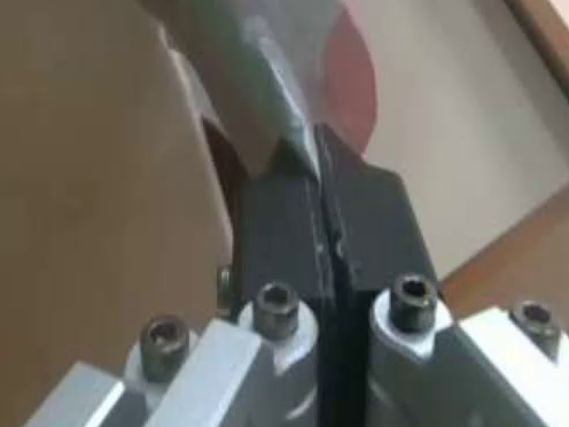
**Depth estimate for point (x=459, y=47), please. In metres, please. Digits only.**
0.399

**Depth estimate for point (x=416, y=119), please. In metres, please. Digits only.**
0.405

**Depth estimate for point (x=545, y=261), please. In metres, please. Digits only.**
0.380

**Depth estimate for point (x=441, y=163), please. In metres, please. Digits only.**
0.388

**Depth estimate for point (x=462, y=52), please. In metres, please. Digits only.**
0.397

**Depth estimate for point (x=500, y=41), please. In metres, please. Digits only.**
0.384

